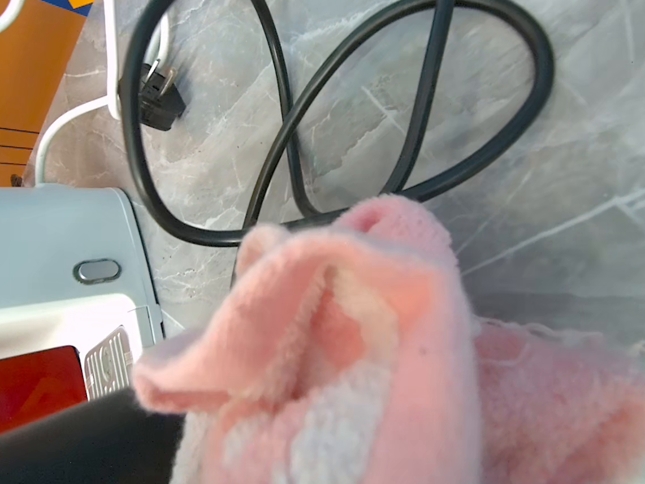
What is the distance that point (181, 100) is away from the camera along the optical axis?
287mm

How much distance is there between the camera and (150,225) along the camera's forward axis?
1.083ft

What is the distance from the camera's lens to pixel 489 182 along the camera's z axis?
0.524ft

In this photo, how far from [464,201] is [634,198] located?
5.6 centimetres

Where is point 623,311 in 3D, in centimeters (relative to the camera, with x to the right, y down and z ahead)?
(10.3, 2.1, 13.7)

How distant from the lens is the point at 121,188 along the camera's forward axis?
361 mm

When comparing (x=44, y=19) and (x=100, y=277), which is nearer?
(x=100, y=277)

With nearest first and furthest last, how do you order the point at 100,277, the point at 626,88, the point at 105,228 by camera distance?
the point at 626,88, the point at 100,277, the point at 105,228

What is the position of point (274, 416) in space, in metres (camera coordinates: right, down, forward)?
(-0.008, 0.027, 0.065)

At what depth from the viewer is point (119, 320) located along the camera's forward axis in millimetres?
319

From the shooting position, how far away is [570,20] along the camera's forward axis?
13.9 centimetres

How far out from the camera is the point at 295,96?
0.220 metres

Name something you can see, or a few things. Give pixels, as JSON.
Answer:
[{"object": "white cord", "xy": [113, 26]}]

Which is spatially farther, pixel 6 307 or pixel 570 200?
pixel 6 307

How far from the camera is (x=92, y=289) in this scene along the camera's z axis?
292mm

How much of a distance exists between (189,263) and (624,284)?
10.34 inches

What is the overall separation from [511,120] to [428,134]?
3.5 centimetres

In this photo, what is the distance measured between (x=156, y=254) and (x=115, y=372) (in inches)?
3.96
